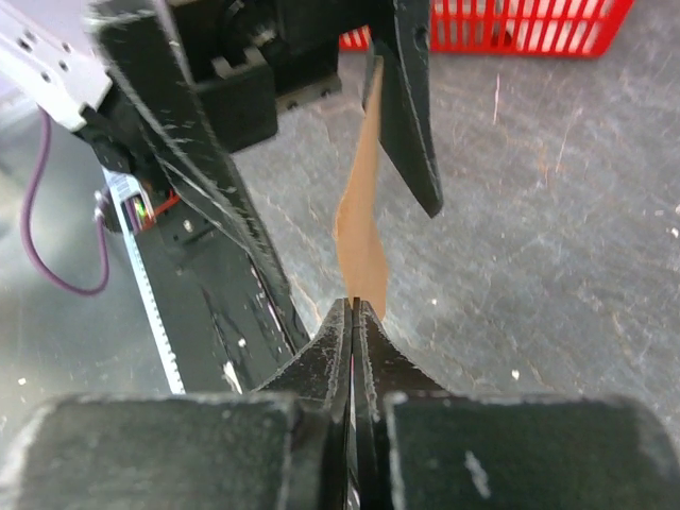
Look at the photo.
Query: Hey, which is nearer the camera, point x=50, y=172 or point x=248, y=267?
Result: point x=248, y=267
Query: which one is more distant point x=508, y=251 or point x=194, y=158
Result: point x=508, y=251
Query: Estimate how far point x=248, y=267 lies from point x=3, y=44 in the physical scene.
Result: 0.282 metres
